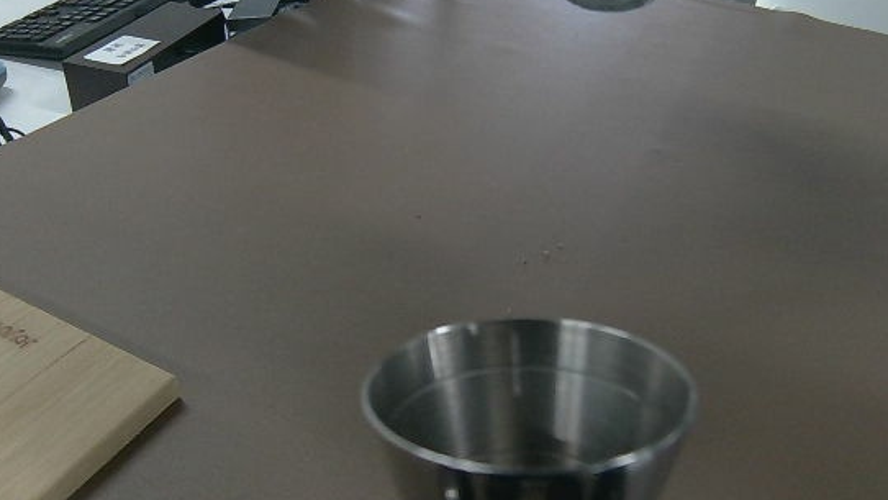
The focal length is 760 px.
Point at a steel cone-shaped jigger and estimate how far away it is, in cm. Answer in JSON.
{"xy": [534, 433], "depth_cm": 12.9}
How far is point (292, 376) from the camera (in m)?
0.453
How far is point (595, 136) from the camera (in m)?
0.749
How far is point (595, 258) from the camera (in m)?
0.581
